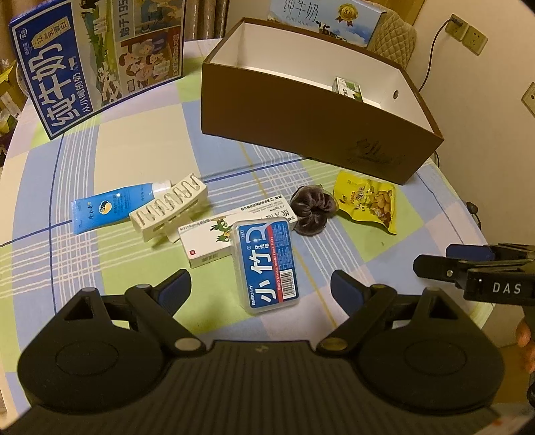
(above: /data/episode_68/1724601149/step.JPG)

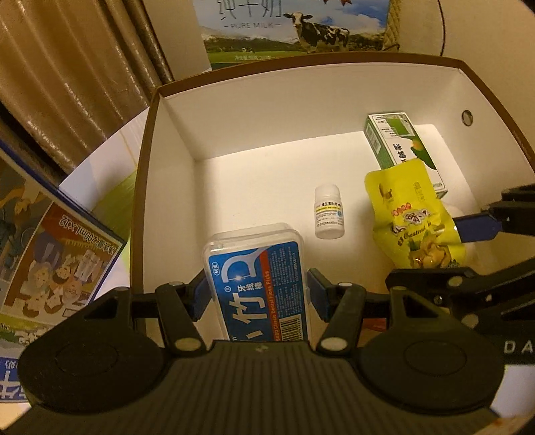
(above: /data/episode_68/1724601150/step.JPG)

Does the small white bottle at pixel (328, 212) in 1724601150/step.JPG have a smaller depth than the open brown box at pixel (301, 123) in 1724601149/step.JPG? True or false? True.
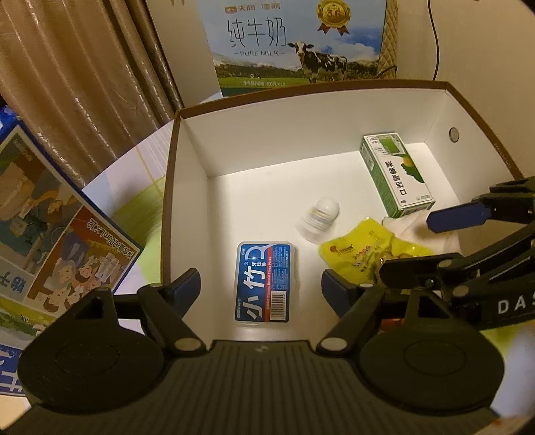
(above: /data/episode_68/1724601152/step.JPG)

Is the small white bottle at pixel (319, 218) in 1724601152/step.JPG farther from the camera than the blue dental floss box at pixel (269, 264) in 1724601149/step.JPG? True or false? True.
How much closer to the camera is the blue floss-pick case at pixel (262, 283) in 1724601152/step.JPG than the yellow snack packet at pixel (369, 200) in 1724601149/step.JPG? 101 mm.
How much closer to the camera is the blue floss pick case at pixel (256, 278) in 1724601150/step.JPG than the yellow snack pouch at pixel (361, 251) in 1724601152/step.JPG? 108 mm.
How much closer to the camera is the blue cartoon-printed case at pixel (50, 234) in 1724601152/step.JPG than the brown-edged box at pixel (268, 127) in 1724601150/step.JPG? 106 mm.
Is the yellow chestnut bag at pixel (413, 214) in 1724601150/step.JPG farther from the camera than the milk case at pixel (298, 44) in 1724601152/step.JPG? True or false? False.
